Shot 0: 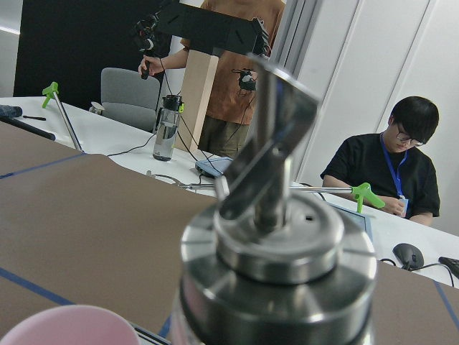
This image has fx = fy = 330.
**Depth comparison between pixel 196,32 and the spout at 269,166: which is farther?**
pixel 196,32

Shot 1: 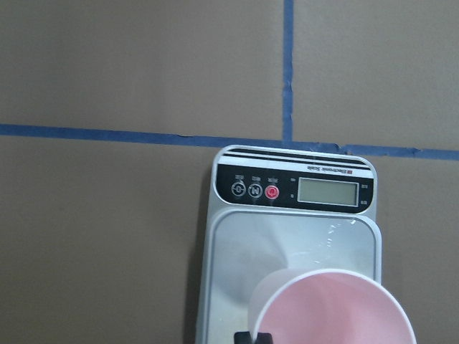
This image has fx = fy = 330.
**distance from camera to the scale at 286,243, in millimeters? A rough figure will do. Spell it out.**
two hundred seventy-four millimetres

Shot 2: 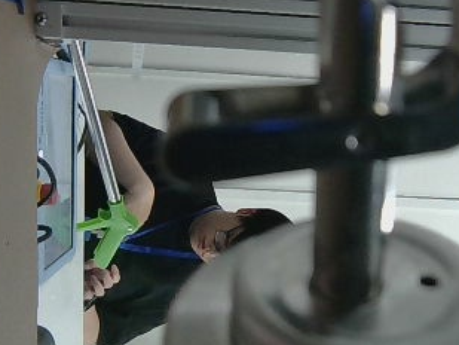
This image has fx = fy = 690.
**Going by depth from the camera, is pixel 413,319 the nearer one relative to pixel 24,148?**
yep

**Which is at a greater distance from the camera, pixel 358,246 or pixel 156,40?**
pixel 156,40

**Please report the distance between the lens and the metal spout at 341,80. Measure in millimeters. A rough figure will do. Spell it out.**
one hundred fifty-one millimetres

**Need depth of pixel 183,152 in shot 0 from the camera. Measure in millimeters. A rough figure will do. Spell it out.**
one thousand three hundred forty-seven millimetres

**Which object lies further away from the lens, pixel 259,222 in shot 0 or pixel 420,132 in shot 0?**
pixel 420,132 in shot 0

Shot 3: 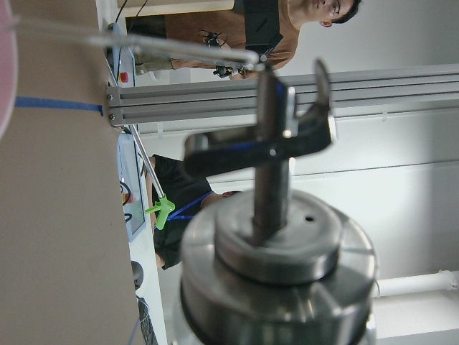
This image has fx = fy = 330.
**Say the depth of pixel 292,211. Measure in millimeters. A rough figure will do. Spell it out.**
one hundred sixty-five millimetres

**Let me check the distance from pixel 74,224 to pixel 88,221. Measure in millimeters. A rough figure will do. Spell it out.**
forty-four millimetres

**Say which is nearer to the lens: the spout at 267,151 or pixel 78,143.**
the spout at 267,151

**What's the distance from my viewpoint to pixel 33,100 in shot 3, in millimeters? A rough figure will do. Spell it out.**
three hundred thirty-six millimetres

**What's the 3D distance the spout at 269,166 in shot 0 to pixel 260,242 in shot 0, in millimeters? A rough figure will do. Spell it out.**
thirty-three millimetres

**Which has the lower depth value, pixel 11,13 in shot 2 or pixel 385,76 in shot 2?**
pixel 385,76 in shot 2

